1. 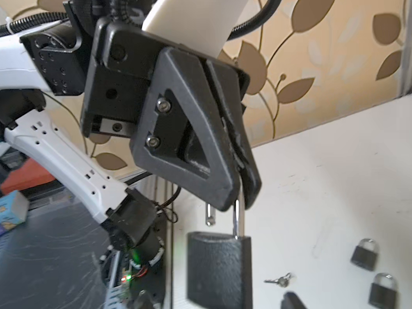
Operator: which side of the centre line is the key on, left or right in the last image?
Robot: Right
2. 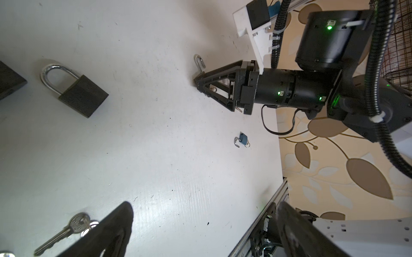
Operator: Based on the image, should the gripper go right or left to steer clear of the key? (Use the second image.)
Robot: Right
